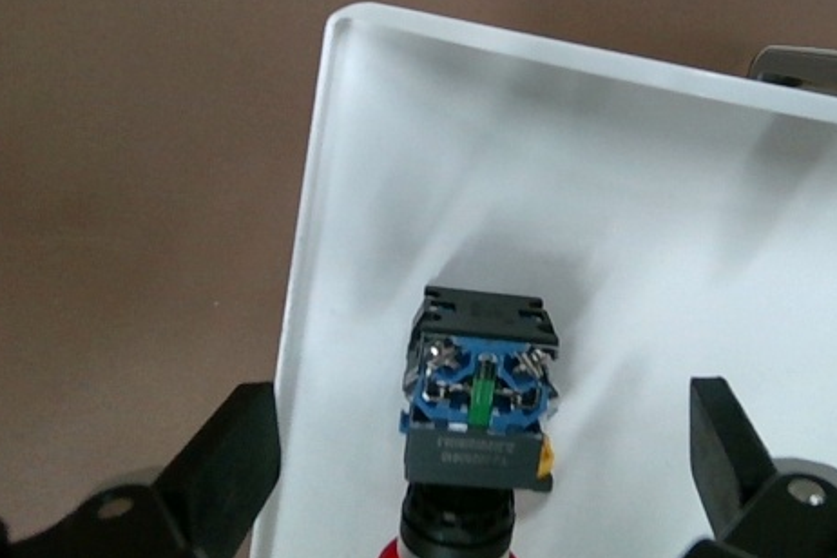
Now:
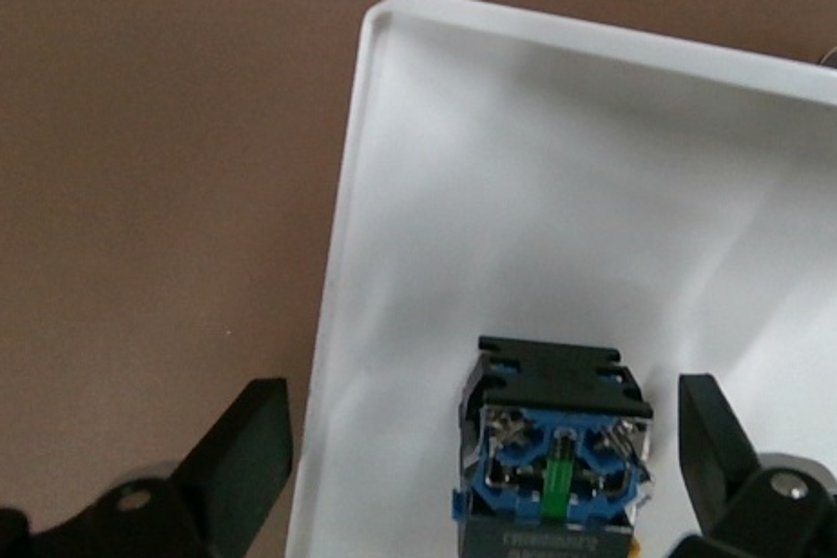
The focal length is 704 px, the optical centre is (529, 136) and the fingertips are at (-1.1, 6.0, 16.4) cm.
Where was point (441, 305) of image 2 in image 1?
[397, 261]
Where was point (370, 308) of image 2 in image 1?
[334, 265]
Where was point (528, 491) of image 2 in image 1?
[458, 404]
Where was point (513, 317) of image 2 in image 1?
[461, 271]
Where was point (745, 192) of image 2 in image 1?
[665, 172]
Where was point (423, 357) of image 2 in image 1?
[380, 303]
